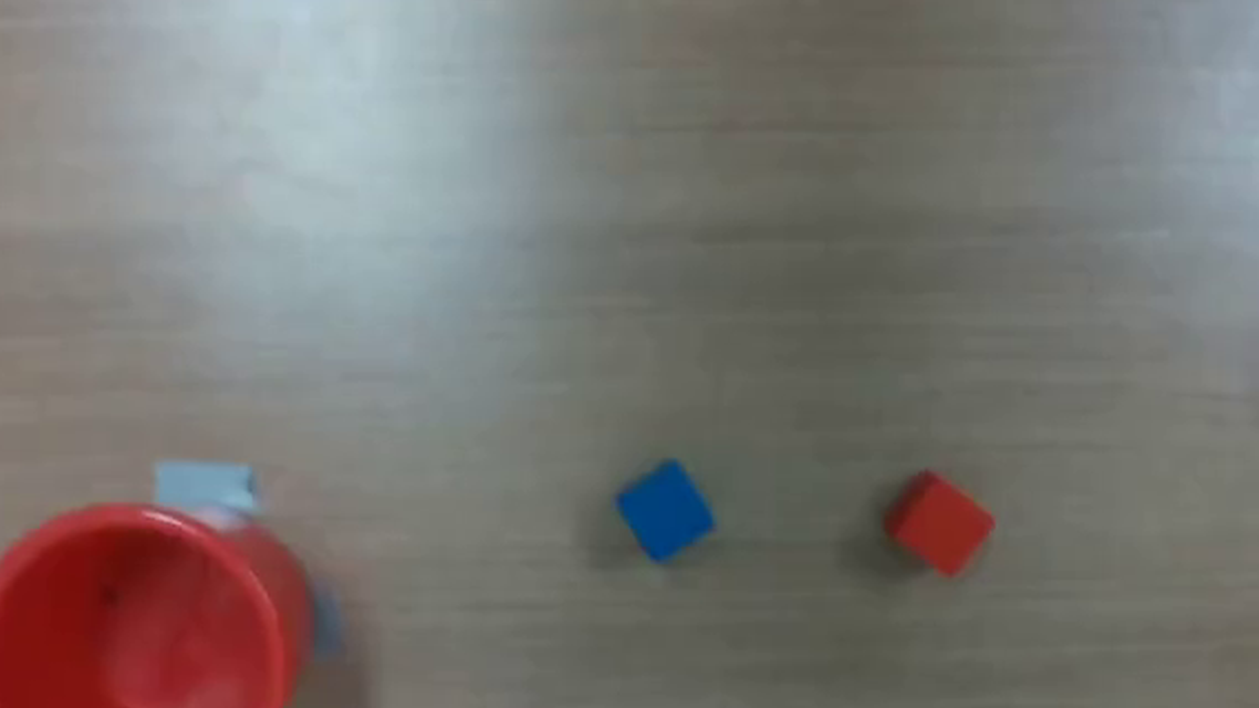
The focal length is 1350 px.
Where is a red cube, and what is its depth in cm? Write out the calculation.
Pixel: (939, 523)
Edges: (904, 498), (976, 549)
Span in the image = √((976 - 904)² + (549 - 498)²) = 88 px
Real span ≈ 3.0 cm
Depth = focal length · real span / span in the image = 1350 · 3.0 / 88 = 46.0 cm
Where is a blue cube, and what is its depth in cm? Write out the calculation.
Pixel: (664, 507)
Edges: (643, 478), (687, 545)
Span in the image = √((687 - 643)² + (545 - 478)²) = 80 px
Real span ≈ 2.7 cm
Depth = focal length · real span / span in the image = 1350 · 2.7 / 80 = 45.6 cm
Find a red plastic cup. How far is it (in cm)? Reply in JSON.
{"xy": [138, 644], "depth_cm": 47.4}
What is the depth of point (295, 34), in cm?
45.6
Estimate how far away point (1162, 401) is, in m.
0.479
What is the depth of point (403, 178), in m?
0.463
